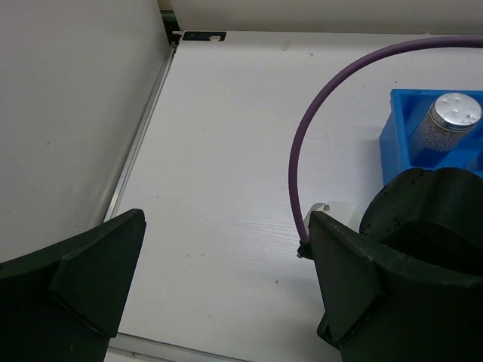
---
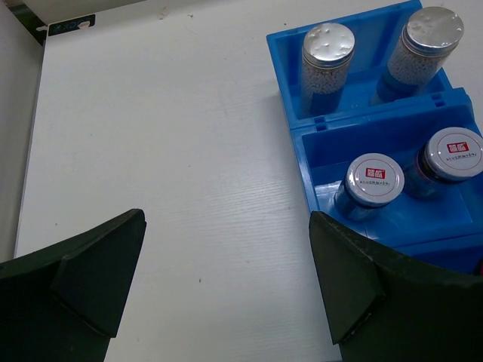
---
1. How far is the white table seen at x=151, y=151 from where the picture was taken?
~50.3 cm
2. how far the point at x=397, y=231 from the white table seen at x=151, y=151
~39.6 cm
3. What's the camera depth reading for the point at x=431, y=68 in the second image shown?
~34.5 cm
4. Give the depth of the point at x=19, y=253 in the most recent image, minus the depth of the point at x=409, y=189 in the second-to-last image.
31.5 cm
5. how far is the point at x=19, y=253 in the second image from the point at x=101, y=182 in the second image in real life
~17.6 cm
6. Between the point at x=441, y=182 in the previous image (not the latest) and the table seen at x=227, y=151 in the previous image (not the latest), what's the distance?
~45.1 cm
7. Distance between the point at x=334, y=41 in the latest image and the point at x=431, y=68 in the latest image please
~12.2 cm
